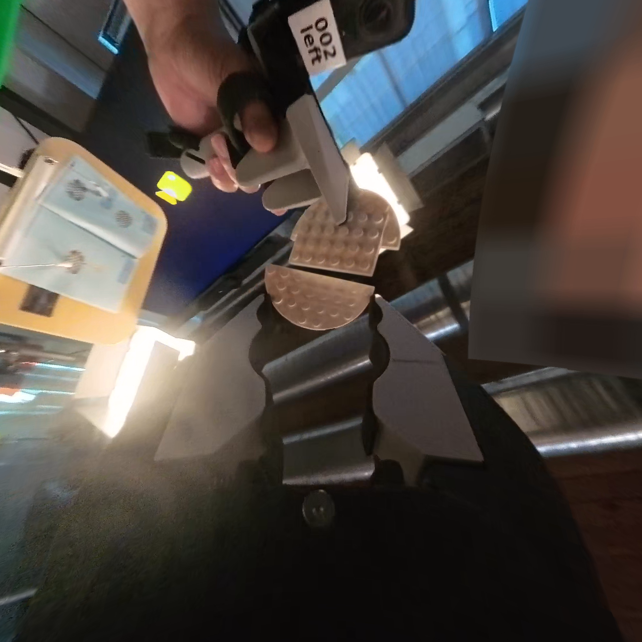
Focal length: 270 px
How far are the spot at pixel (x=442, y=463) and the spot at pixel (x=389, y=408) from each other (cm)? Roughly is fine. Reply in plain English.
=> In the real scene, the spot at pixel (x=442, y=463) and the spot at pixel (x=389, y=408) are separated by 2 cm, point to point.
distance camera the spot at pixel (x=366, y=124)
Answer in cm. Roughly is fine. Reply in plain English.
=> Along the camera's viewing axis, the spot at pixel (x=366, y=124) is 268 cm out.
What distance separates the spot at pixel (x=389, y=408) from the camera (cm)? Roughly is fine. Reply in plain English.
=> The spot at pixel (x=389, y=408) lies at roughly 7 cm from the camera.
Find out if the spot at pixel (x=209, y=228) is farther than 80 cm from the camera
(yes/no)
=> yes
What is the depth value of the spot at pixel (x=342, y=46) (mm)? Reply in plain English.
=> The camera is separated from the spot at pixel (x=342, y=46) by 190 mm.
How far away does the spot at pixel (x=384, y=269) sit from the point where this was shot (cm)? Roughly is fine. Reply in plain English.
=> The spot at pixel (x=384, y=269) lies at roughly 278 cm from the camera.
